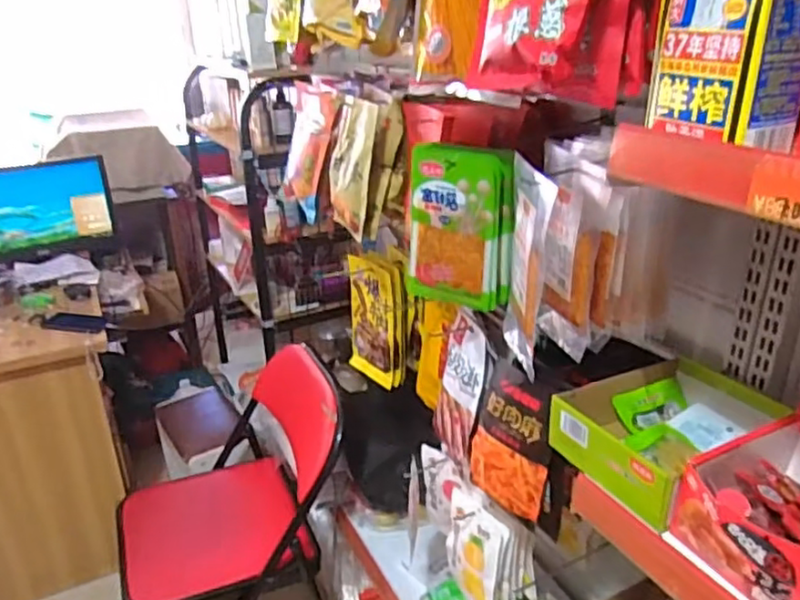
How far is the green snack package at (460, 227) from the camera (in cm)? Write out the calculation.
Endpoints: (465, 146), (456, 304)
True span ≈ 19.9 cm
Span in the image = √((465 - 456)² + (304 - 146)²) = 158 px
Focal length ≈ 650 px
Distance from the camera = focal length × true span / span in the image = 650 × 19.9 / 158 = 81.9 cm
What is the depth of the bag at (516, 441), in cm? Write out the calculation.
Endpoints: (525, 374), (500, 506)
True span ≈ 17.5 cm
Span in the image = √((525 - 500)² + (506 - 374)²) = 134 px
Distance from the camera = focal length × true span / span in the image = 650 × 17.5 / 134 = 84.9 cm
